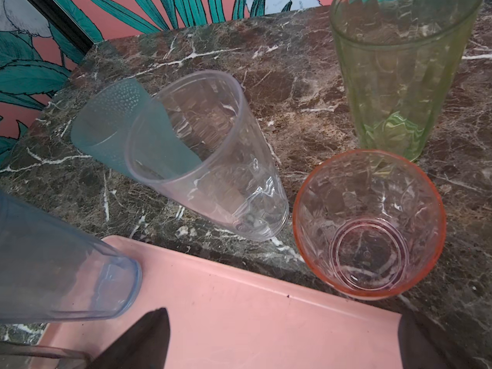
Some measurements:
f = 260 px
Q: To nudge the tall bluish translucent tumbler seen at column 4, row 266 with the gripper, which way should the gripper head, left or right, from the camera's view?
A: Left
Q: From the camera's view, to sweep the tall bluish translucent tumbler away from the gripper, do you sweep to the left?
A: Yes
